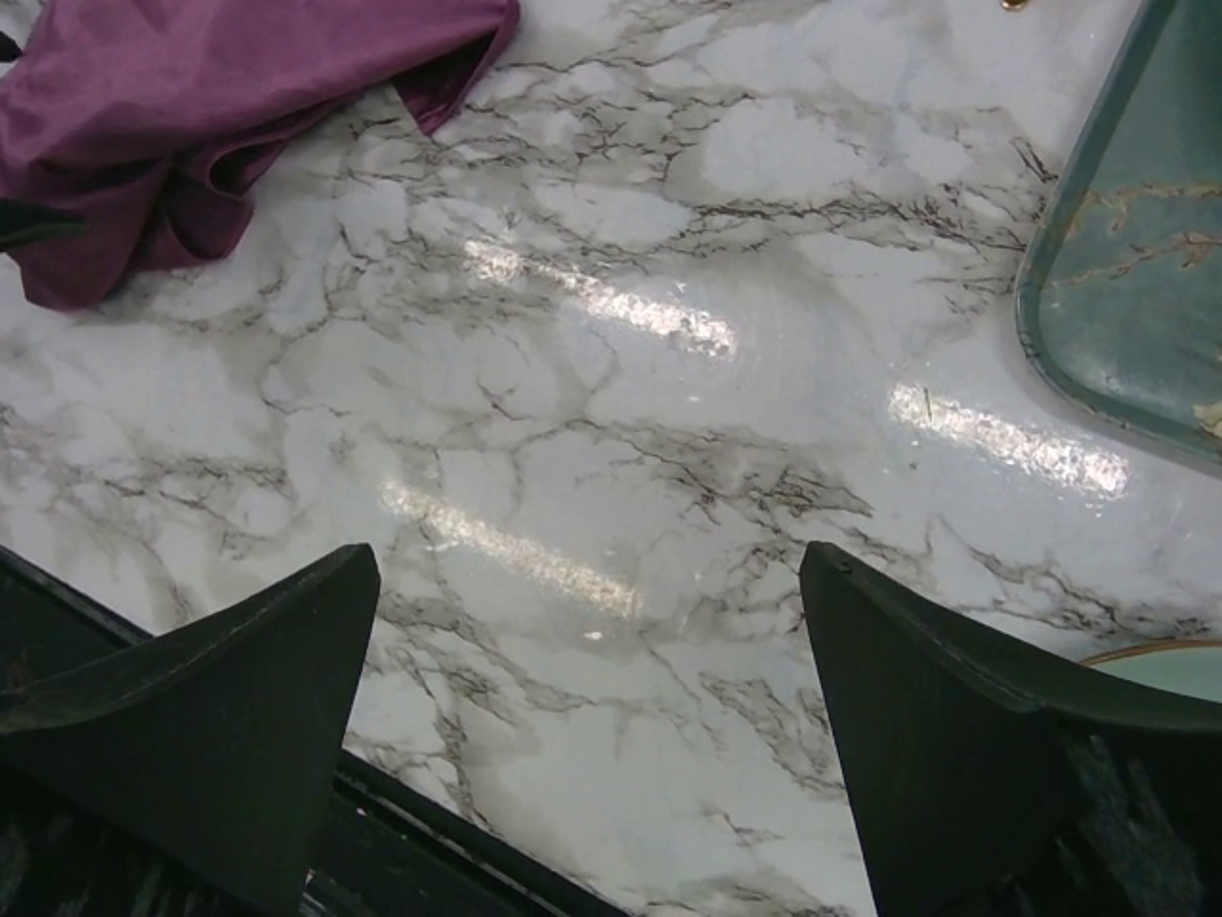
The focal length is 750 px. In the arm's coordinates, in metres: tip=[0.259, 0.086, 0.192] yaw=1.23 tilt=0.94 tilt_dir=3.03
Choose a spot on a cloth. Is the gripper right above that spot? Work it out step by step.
Cloth: pixel (146, 109)
Where the gripper would land: (727, 521)
Error right in the image ≈ -0.253 m
Error up in the image ≈ 0.190 m
Image right, in the arm's axes = (cos(yaw), sin(yaw)) = (cos(1.23), sin(1.23)) = (0.334, 0.942)
Image up, in the arm's axes = (-sin(yaw), cos(yaw)) = (-0.942, 0.334)
Move = error right * image right + error up * image up = -0.253 * (0.334, 0.942) + 0.190 * (-0.942, 0.334) = (-0.263, -0.175) m
Target = tip + move = (0.259, 0.086) + (-0.263, -0.175) = (-0.004, -0.089) m
Length of the move = sqrt((-0.263)^2 + (-0.175)^2) = 0.316 m
Lined up (within 0.02 m)? 0.316 >= 0.02, so no
